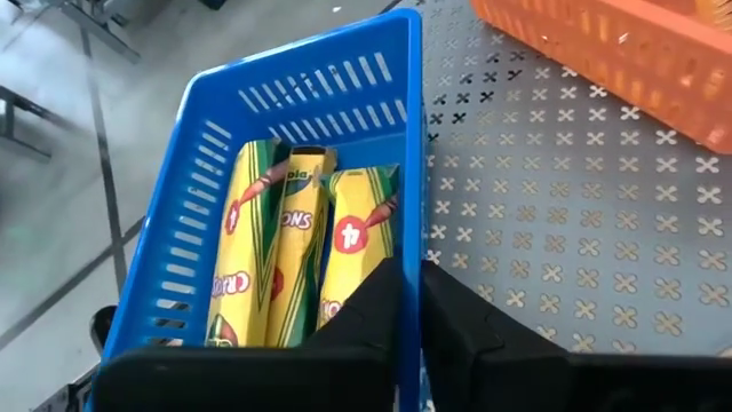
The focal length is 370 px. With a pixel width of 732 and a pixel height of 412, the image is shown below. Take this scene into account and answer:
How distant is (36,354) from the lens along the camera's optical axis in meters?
1.765

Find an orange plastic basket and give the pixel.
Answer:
(623, 52)

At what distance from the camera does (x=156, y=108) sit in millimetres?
2119

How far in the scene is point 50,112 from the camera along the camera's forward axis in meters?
2.651

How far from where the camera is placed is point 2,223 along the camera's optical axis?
7.704 ft

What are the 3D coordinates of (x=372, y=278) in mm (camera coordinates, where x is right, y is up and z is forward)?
(1, -17, 90)

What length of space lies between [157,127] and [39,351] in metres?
1.240

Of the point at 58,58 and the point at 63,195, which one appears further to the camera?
the point at 58,58

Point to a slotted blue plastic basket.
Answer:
(275, 137)

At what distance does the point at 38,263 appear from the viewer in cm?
203.1

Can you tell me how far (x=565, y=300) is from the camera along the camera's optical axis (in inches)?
8.45

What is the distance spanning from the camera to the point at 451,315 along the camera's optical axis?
72 mm

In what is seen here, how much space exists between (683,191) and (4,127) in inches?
135.92

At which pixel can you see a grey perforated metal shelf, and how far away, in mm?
[549, 219], 236 mm

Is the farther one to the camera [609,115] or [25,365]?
[25,365]

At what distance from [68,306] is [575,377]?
7.751 ft

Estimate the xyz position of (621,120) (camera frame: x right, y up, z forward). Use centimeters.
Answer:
(16.6, 5.8, 24.1)

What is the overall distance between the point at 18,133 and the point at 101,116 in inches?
38.52

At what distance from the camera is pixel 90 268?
1.833 m

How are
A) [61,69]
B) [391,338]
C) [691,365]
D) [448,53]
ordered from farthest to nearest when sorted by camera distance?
[61,69] → [448,53] → [391,338] → [691,365]
